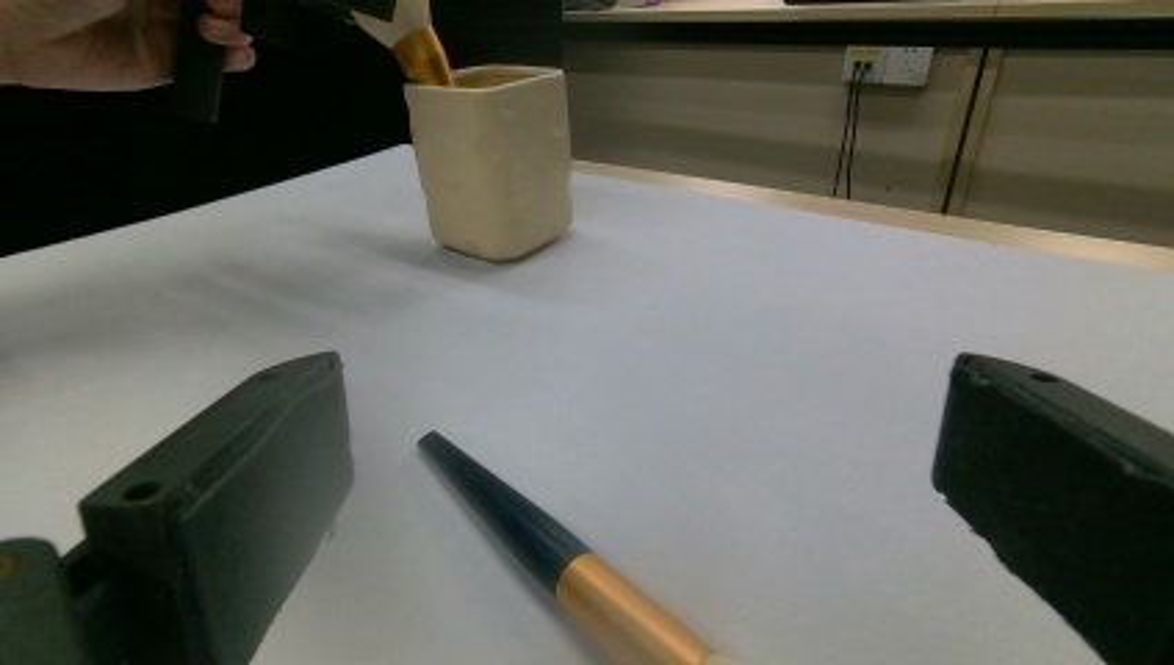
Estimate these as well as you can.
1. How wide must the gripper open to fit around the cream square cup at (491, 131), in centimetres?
9.6 centimetres
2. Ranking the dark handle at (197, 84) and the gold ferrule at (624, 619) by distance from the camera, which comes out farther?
the dark handle
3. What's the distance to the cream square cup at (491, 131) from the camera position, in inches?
13.5 inches
